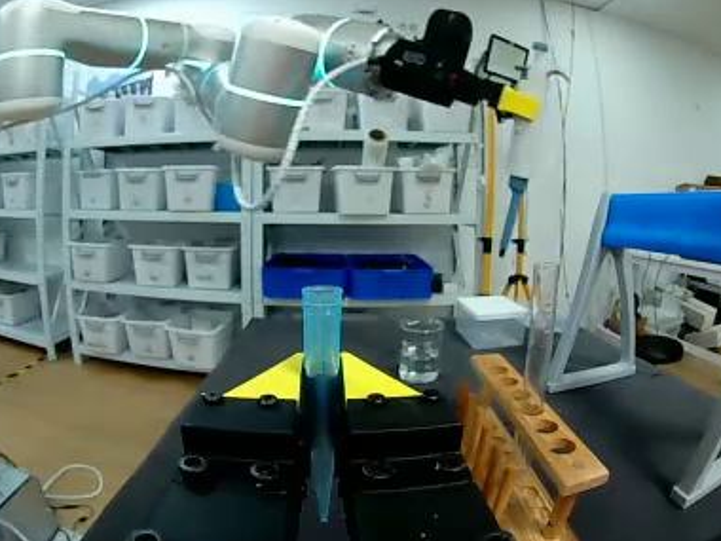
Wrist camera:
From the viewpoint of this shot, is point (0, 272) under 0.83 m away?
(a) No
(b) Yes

(a)

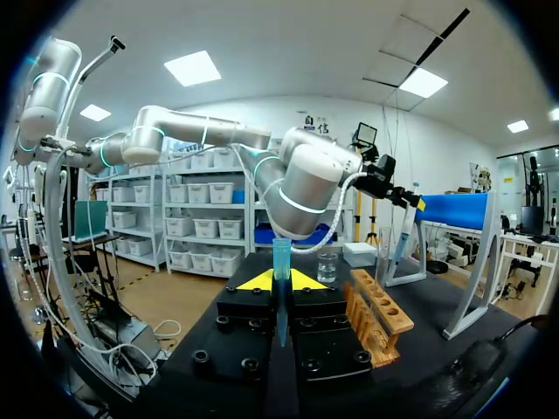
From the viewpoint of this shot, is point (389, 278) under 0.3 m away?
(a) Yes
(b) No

(b)

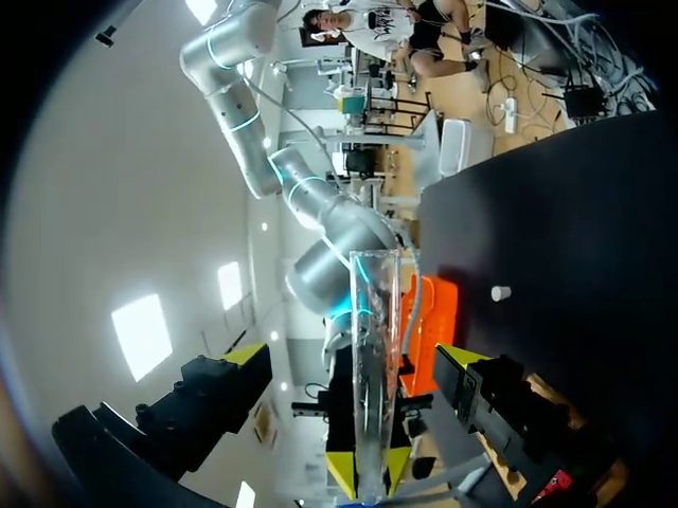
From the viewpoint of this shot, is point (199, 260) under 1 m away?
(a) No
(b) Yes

(a)

